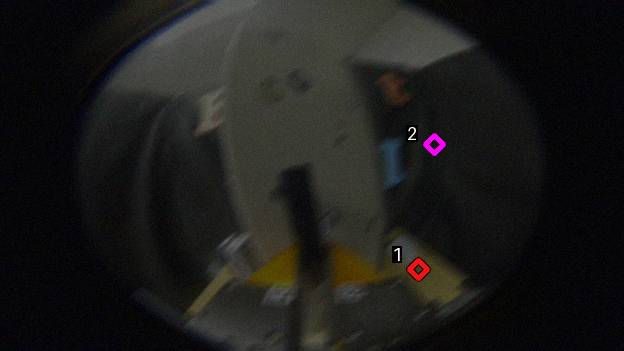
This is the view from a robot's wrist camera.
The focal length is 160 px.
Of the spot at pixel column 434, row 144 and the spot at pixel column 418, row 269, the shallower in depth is the spot at pixel column 418, row 269.
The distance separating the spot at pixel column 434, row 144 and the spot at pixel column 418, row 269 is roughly 720 mm.
